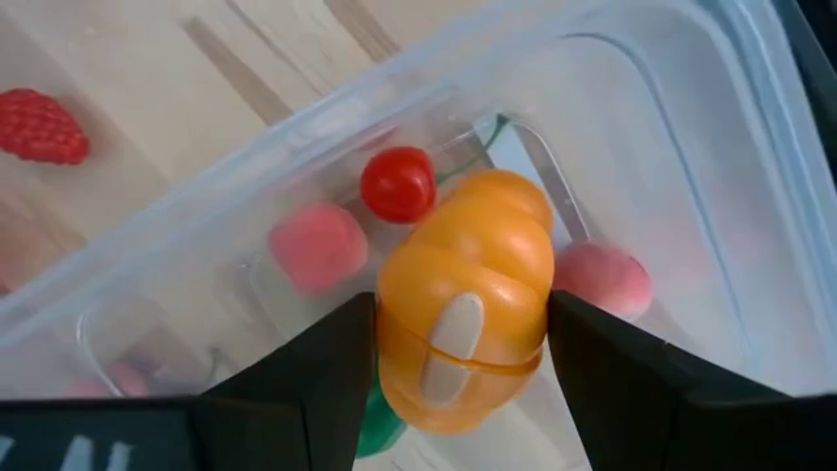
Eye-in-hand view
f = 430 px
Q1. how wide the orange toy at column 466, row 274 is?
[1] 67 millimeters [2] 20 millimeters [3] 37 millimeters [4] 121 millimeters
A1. [3] 37 millimeters

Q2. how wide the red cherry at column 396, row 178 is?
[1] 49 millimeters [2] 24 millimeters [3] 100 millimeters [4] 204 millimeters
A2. [2] 24 millimeters

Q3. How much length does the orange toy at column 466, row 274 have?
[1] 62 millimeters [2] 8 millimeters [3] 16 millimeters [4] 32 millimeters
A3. [1] 62 millimeters

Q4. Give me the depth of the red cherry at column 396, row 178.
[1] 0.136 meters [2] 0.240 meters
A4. [1] 0.136 meters

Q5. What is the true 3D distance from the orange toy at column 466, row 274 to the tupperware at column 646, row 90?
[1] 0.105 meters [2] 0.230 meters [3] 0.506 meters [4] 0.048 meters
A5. [1] 0.105 meters

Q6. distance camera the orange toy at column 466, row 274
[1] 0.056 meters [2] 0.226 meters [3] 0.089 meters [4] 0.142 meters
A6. [3] 0.089 meters

